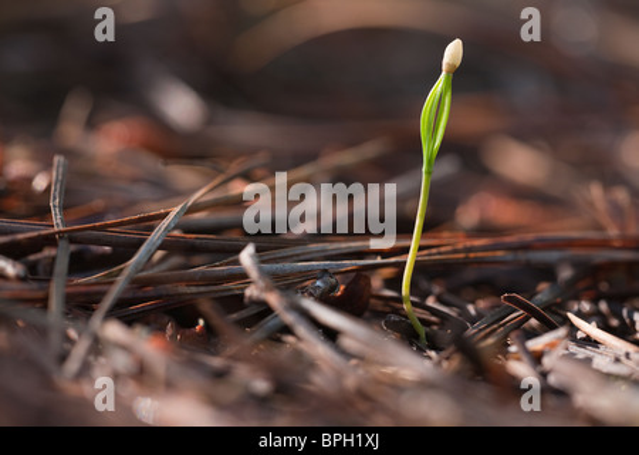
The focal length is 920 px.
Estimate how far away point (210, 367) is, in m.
0.15
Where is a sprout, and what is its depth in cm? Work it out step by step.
Pixel: (430, 151)
Opposite edges: (419, 341), (450, 43)
Size in pixels = sqrt((450 - 419)^2 + (341 - 43)^2) = 300 px
True size ≈ 5.3 cm
Depth = focal length * true size / size in pixels = 920 * 5.3 / 300 = 16.3 cm
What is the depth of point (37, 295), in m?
0.16
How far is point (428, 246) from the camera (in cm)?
19.2
